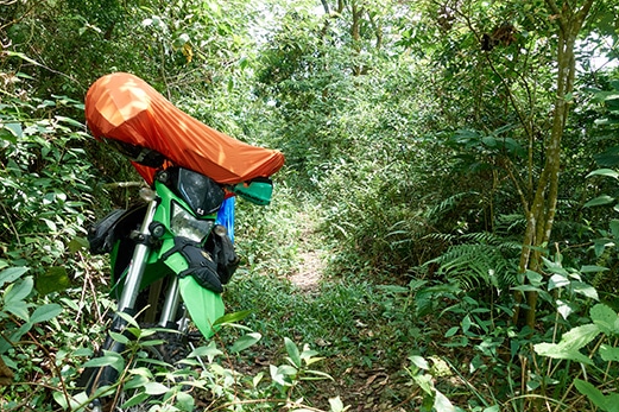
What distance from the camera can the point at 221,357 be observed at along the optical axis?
10.2ft

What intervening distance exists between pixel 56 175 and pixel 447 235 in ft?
9.92

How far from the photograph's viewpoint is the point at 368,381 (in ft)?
10.5

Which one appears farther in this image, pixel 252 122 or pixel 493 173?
pixel 252 122

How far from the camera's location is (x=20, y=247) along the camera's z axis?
263 cm

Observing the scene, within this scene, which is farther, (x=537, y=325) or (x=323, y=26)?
(x=323, y=26)

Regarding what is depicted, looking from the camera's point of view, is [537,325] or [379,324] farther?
[379,324]

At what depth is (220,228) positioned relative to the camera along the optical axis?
2404mm

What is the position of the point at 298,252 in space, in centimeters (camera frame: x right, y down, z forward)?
(-15, 58, 594)

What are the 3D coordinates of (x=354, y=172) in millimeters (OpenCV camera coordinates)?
(641, -488, 6809)

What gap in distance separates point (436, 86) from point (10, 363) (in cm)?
469

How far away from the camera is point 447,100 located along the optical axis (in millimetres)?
4949

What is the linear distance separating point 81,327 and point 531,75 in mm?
3594

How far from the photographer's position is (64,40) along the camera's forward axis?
3787mm

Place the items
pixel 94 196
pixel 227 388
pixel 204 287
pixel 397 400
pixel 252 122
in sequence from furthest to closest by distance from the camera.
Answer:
pixel 252 122 > pixel 94 196 > pixel 397 400 > pixel 204 287 > pixel 227 388

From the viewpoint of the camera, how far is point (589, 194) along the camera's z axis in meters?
3.56

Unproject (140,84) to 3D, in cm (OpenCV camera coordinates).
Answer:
(-83, -59, 221)

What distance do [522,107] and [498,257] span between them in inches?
67.3

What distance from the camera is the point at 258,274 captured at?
490cm

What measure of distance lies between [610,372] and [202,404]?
2.07 meters

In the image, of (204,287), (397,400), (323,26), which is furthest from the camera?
(323,26)

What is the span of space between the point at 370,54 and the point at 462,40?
8780 millimetres

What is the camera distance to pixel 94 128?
207cm
